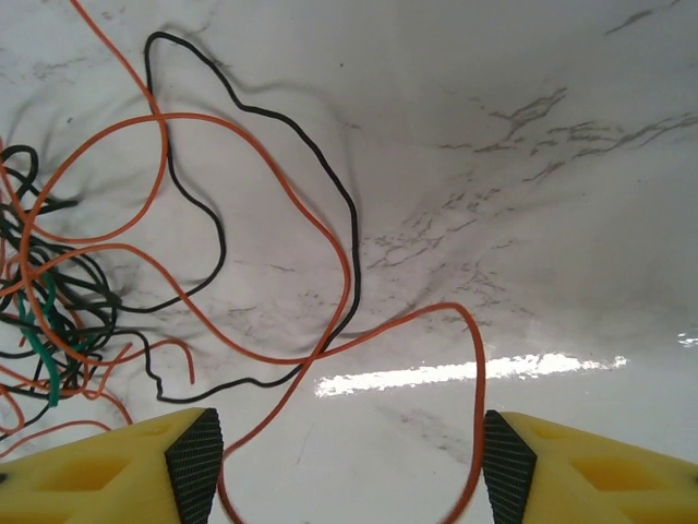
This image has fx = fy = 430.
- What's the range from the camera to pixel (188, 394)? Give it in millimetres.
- 189 mm.
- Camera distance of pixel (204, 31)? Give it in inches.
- Depth: 5.4 in.
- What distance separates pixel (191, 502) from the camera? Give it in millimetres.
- Roughly 79 mm from the viewpoint.
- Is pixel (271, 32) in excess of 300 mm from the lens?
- No.
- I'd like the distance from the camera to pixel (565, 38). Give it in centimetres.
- 10.1 cm, roughly.
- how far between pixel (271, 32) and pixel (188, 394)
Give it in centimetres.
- The distance is about 14.8 cm.
